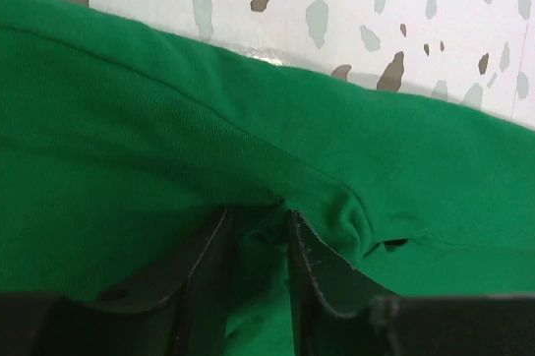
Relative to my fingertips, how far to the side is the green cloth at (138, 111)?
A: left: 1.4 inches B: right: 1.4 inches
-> A
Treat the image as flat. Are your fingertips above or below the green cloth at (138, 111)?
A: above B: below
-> B
